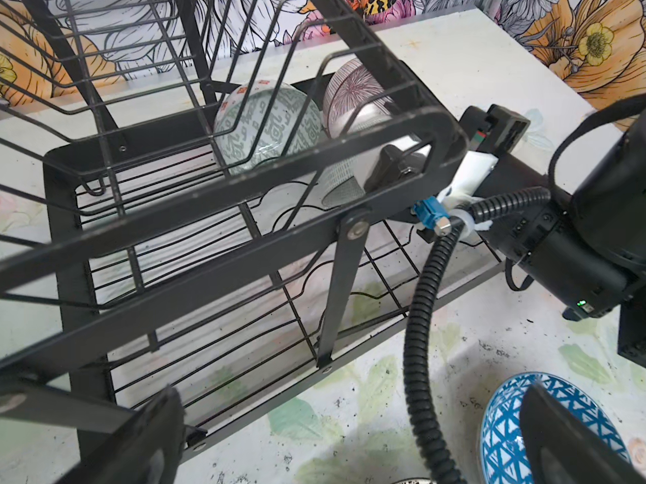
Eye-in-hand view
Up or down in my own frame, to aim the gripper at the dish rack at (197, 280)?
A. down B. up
B. up
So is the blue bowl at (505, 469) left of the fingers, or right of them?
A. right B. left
A. right
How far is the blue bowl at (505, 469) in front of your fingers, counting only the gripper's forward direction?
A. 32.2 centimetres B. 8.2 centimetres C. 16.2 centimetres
B. 8.2 centimetres
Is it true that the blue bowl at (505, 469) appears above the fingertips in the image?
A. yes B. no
B. no
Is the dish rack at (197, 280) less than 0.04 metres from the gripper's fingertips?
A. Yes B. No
B. No
